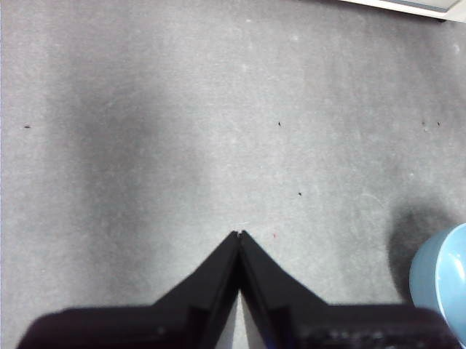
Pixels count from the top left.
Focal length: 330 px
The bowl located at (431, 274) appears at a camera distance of 0.283 metres.
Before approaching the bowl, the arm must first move 0.165 metres to the right and 0.107 metres down.
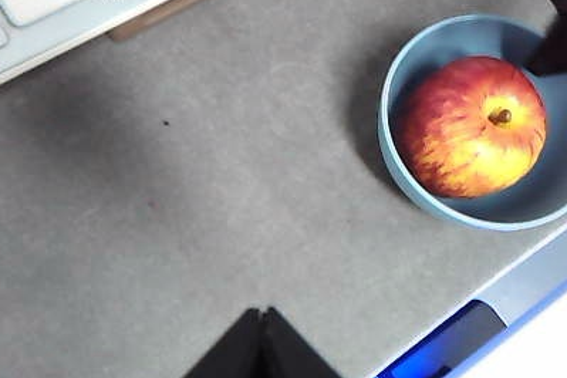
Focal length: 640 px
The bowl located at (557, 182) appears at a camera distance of 0.361 metres.
